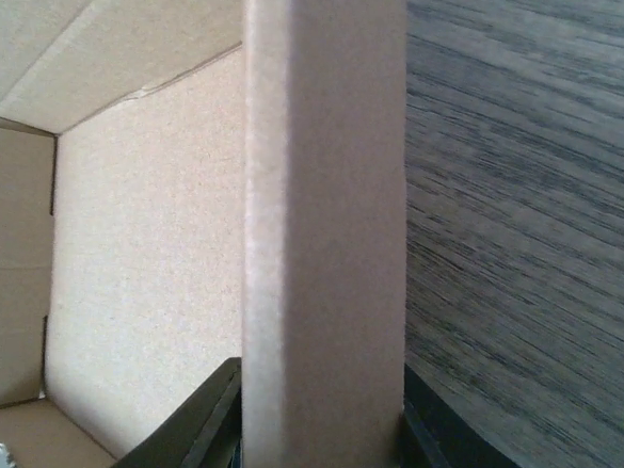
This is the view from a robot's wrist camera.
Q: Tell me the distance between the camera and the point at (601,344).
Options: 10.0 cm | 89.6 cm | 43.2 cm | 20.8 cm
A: 10.0 cm
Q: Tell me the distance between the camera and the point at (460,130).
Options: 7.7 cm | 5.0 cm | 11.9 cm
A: 11.9 cm
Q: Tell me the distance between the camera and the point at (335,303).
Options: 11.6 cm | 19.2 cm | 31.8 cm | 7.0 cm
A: 7.0 cm
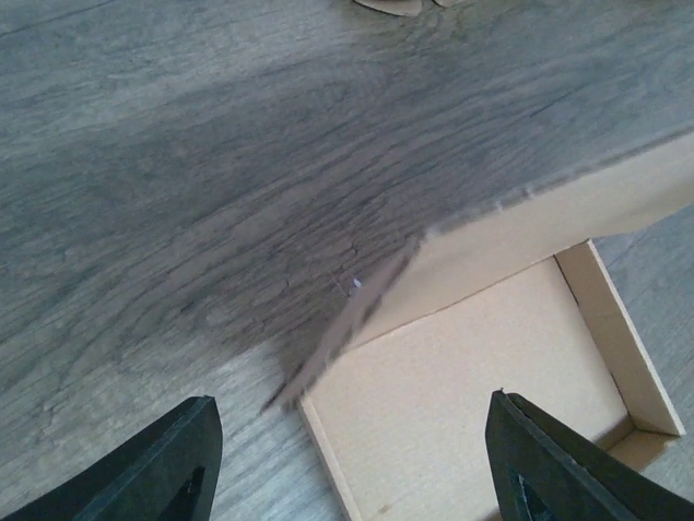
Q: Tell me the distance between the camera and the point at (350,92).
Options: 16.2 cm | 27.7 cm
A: 27.7 cm
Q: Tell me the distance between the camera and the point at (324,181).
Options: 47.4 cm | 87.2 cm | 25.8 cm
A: 25.8 cm
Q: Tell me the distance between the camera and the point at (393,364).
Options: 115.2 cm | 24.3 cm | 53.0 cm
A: 24.3 cm
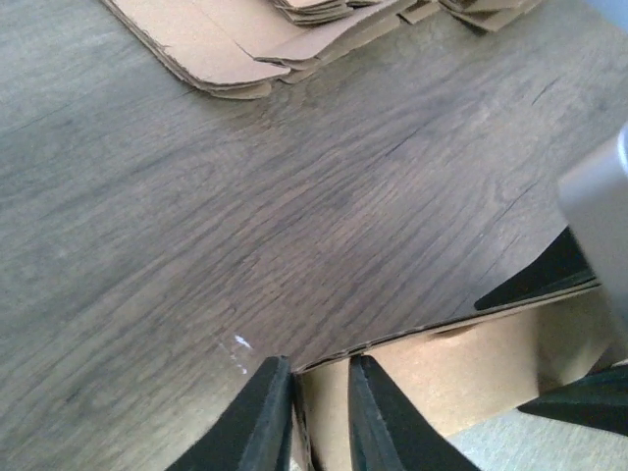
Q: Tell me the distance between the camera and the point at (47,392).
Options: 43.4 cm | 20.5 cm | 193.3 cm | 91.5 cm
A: 20.5 cm
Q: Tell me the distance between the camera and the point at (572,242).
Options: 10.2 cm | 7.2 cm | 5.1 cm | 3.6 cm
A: 10.2 cm
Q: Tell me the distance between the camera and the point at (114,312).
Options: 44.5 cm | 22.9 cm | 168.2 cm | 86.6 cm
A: 22.9 cm
